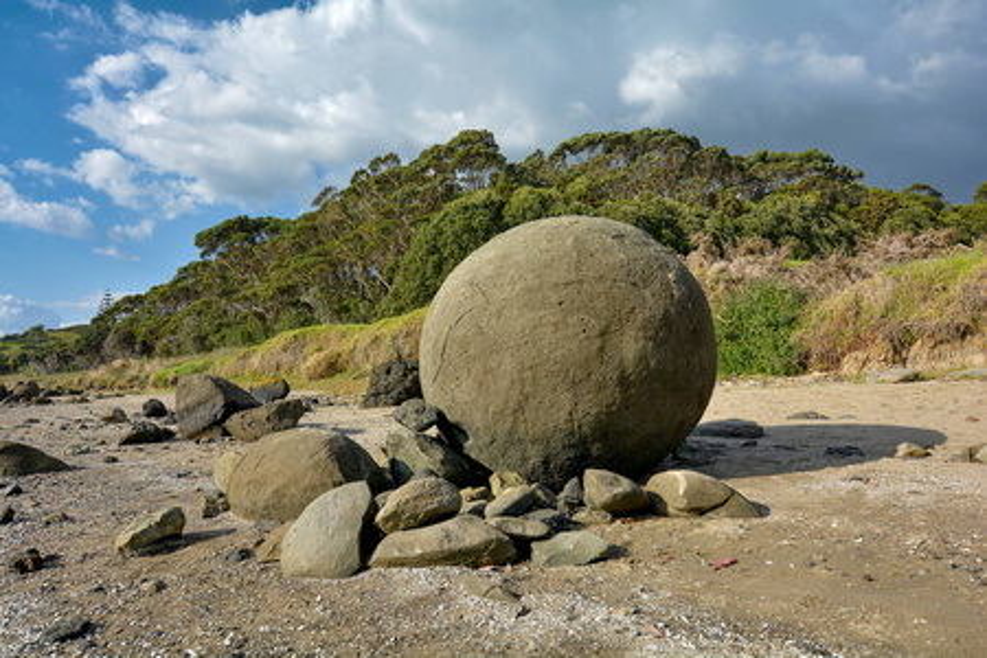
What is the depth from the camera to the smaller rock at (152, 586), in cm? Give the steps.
Edge pixels: (138, 588), (166, 583)
True span across the line of sight ≈ 18.9 cm
Span in the image = √((166 - 138)² + (588 - 583)²) = 28 px
Focal length ≈ 620 px
Depth = focal length · true span / span in the image = 620 · 18.9 / 28 = 418.5 cm
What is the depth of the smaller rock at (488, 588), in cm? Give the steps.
Edge pixels: (456, 579), (519, 597)
True span across the line of sight ≈ 39.6 cm
Span in the image = √((519 - 456)² + (597 - 579)²) = 66 px
Depth = focal length · true span / span in the image = 620 · 39.6 / 66 = 372.0 cm
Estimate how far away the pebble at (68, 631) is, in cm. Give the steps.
Edge pixels: (43, 635), (93, 624)
True span across the line of sight ≈ 28.6 cm
Span in the image = √((93 - 43)² + (635 - 624)²) = 51 px
Depth = focal length · true span / span in the image = 620 · 28.6 / 51 = 347.7 cm
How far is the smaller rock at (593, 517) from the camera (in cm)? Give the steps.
Edge pixels: (573, 513), (613, 522)
True span across the line of sight ≈ 33.0 cm
Span in the image = √((613 - 573)² + (522 - 513)²) = 41 px
Depth = focal length · true span / span in the image = 620 · 33.0 / 41 = 499.0 cm
